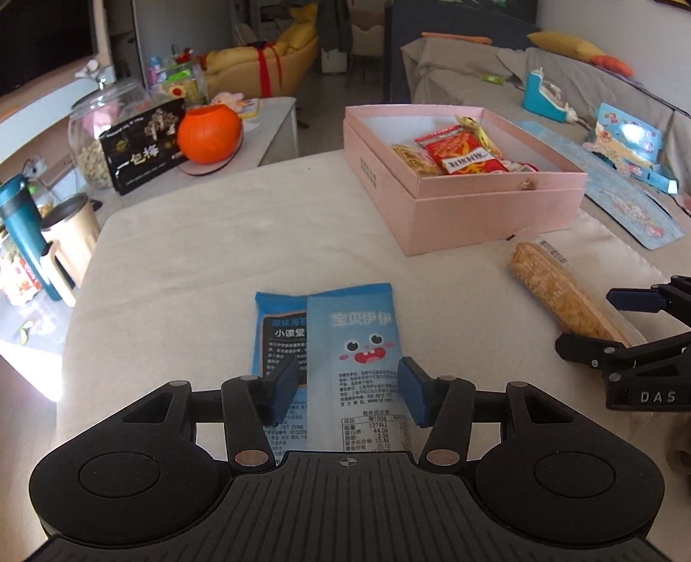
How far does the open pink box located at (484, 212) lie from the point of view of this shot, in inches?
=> 9.2 in.
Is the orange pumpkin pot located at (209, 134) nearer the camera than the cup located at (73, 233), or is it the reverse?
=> The cup.
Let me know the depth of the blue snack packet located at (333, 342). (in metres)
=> 0.176 m.
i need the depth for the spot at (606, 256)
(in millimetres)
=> 244 mm.
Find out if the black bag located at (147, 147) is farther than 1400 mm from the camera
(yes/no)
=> No.
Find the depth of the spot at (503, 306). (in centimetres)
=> 20.9 cm.
